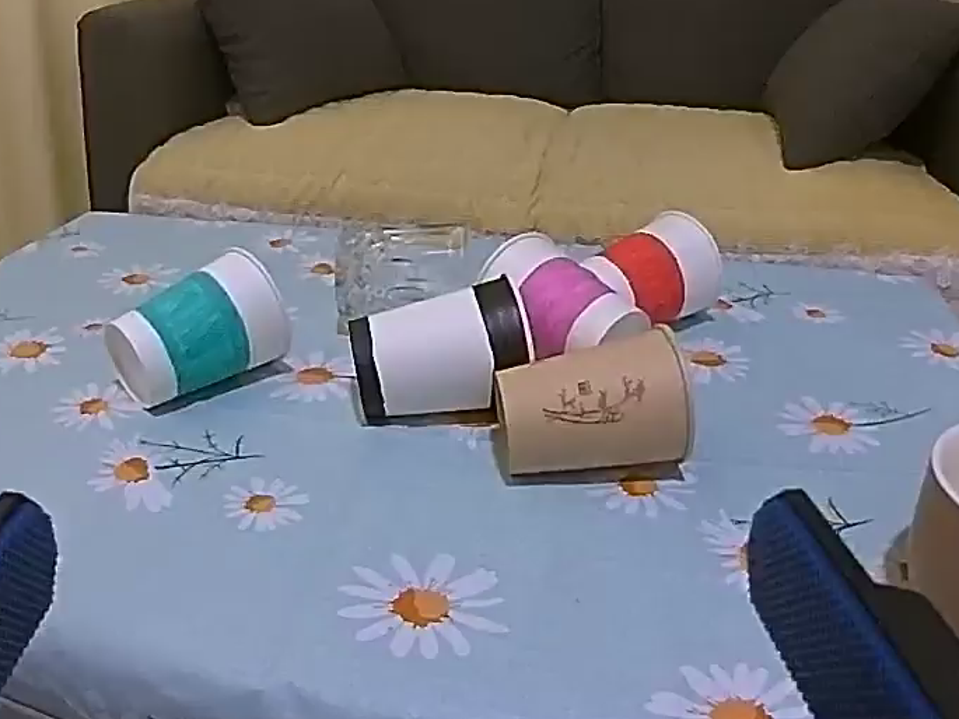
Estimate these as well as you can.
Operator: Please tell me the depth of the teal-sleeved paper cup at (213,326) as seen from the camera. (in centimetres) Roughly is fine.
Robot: 47
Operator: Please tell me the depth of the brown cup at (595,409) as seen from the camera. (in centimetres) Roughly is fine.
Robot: 38
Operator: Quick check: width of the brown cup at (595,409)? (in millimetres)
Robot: 56
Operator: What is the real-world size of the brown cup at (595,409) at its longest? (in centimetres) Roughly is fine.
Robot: 9
